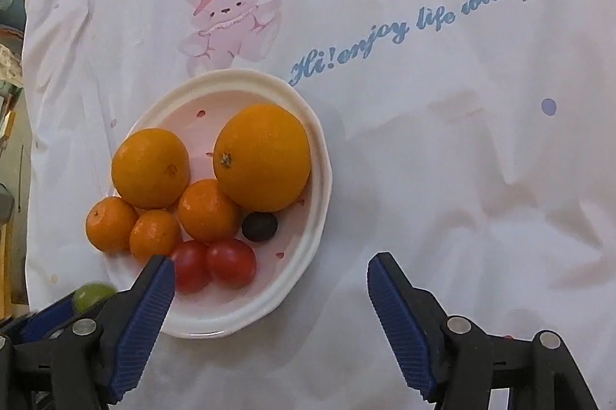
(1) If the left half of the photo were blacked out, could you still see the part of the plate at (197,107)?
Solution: No
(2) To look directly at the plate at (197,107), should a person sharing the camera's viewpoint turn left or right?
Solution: Left
